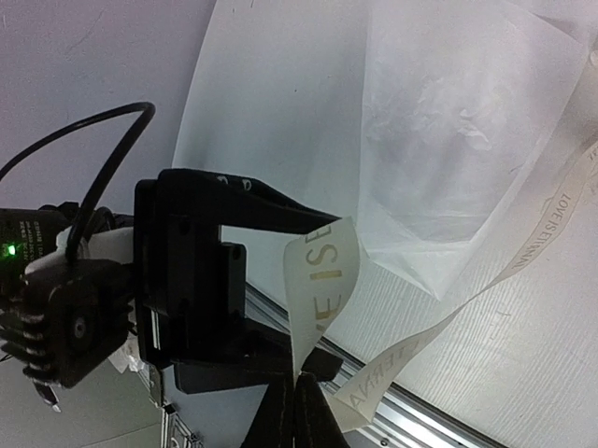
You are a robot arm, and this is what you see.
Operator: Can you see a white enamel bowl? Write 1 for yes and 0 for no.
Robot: 0
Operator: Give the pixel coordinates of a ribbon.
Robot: 321,280
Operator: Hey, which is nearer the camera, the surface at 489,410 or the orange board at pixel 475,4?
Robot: No orange board in view, so I can't say.
